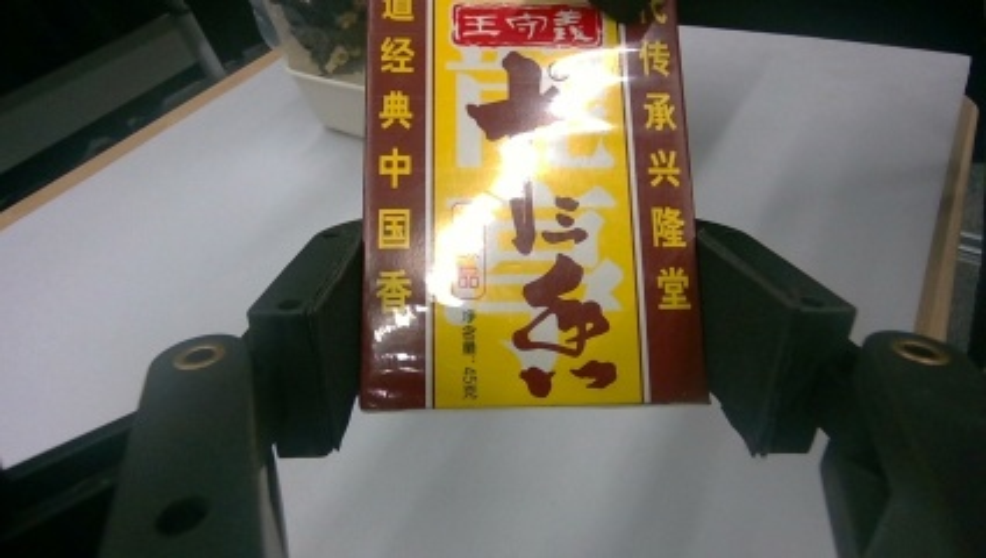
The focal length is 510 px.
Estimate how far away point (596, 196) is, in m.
0.081
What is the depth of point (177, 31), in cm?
154.5
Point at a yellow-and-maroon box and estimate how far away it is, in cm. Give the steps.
Pixel: (531, 287)
Endpoints: (366, 204), (691, 204)
Span in the image = 691 − 366 = 325 px
Actual span ≈ 5.2 cm
Depth = focal length × actual span / span in the image = 510 × 5.2 / 325 = 8.2 cm
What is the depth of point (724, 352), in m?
0.074
